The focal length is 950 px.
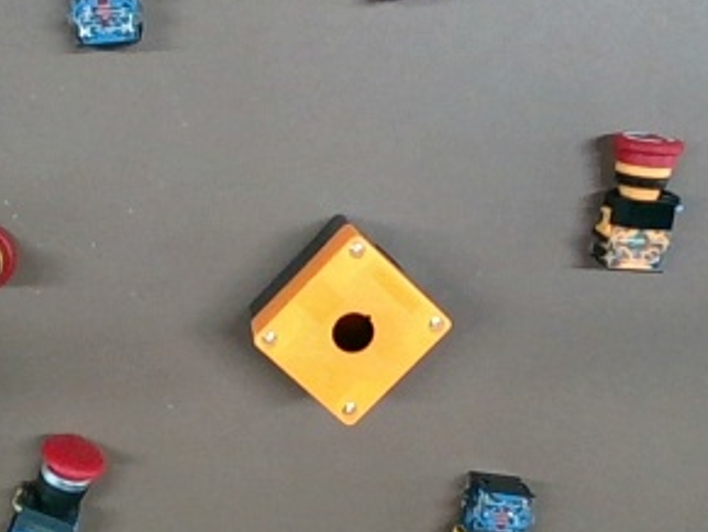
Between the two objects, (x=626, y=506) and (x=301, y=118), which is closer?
(x=301, y=118)

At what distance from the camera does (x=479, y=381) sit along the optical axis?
1.892 feet

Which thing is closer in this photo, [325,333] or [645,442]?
[325,333]

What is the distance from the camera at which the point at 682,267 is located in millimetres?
578

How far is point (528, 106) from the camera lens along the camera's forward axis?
1.775 ft

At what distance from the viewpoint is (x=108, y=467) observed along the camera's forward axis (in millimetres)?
555

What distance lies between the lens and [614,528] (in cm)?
61.4

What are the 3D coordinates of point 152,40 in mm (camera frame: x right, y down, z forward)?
(-109, -122, 501)

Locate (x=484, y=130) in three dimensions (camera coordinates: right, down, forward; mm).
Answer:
(72, -76, 540)

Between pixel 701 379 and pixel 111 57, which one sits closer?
pixel 111 57

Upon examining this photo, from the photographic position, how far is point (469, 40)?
52.7 cm

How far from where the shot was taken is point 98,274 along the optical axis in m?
0.527

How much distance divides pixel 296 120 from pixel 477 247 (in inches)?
5.05

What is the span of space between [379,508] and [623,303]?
0.192 meters

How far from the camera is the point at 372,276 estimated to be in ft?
1.591

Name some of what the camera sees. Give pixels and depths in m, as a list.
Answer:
- orange cube (352,320): 0.503 m

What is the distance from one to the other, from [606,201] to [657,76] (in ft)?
0.248

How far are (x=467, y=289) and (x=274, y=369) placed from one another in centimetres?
12.2
